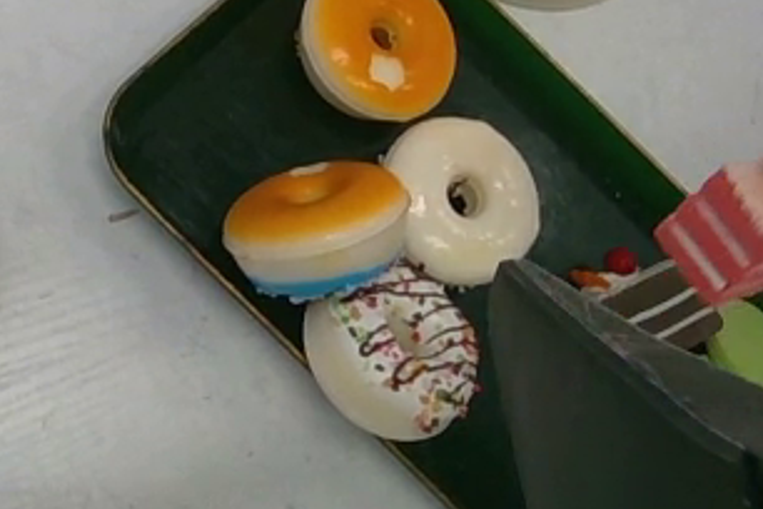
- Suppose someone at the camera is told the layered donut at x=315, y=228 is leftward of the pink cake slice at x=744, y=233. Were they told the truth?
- Yes.
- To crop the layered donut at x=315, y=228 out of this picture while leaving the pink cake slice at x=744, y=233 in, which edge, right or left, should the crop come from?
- Left.
